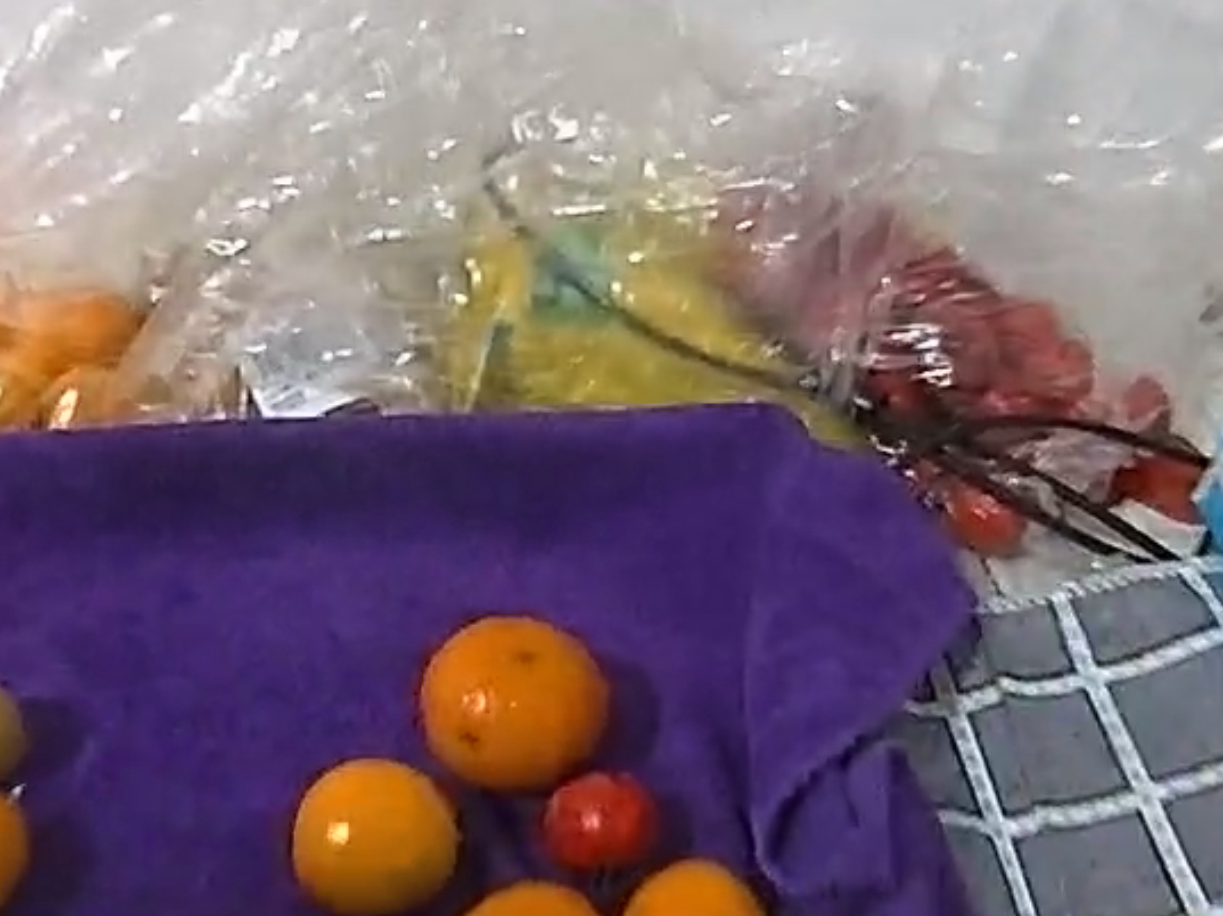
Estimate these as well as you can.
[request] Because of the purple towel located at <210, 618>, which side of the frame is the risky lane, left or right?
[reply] Left
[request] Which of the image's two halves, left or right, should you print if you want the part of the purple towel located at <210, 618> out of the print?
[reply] Right
